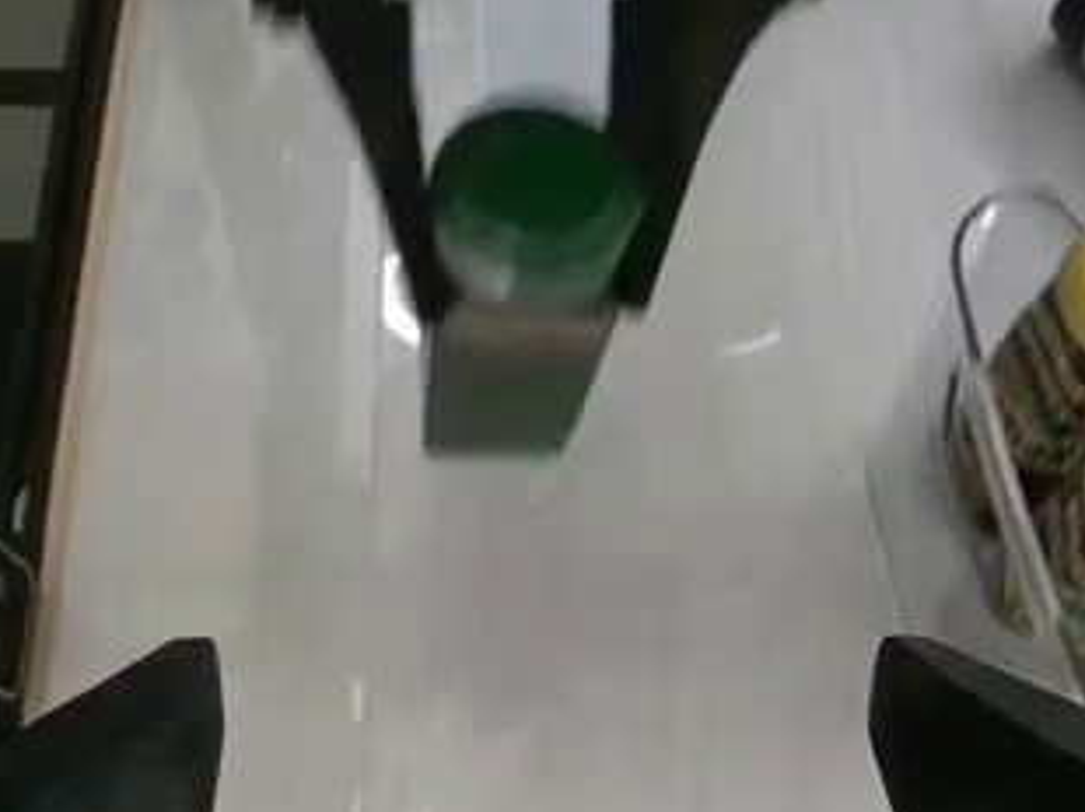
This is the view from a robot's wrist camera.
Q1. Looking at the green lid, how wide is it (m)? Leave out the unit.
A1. 0.042

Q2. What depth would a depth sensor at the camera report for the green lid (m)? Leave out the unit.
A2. 0.236

